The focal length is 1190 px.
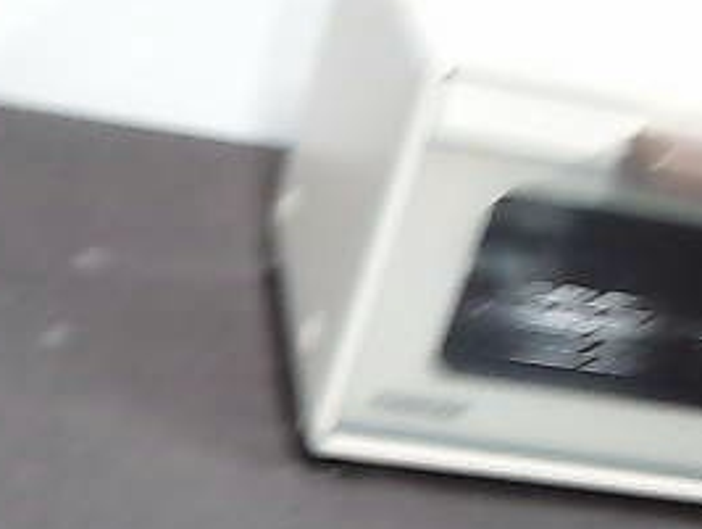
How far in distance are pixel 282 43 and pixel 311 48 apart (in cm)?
2.0

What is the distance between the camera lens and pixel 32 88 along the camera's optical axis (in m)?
0.780

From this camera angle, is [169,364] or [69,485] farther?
[169,364]

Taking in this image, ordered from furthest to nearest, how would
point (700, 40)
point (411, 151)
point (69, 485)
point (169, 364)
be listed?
1. point (169, 364)
2. point (700, 40)
3. point (69, 485)
4. point (411, 151)

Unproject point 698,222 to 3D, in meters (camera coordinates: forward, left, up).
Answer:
(0.467, -0.131, 0.015)

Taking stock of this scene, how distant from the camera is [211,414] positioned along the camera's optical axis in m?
0.548

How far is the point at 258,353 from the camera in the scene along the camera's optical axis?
602 millimetres

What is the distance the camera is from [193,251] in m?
0.675

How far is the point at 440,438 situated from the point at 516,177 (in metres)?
0.128

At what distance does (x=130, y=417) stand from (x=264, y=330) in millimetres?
111

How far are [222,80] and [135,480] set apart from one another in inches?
14.67

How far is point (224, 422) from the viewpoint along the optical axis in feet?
1.787

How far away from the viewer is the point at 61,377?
21.41 inches

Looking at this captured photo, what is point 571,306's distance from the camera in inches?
19.01

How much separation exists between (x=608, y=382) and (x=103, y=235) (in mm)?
300

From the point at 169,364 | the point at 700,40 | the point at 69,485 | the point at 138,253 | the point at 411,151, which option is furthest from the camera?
the point at 138,253

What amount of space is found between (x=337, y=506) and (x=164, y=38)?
15.04 inches

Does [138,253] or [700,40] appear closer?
[700,40]

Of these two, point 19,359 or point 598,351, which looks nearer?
point 598,351

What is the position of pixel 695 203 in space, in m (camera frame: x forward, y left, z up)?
(0.460, -0.129, 0.022)

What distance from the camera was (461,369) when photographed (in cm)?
49.3

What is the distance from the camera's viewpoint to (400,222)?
0.450 meters

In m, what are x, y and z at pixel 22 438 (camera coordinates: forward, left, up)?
(0.499, 0.140, -0.074)
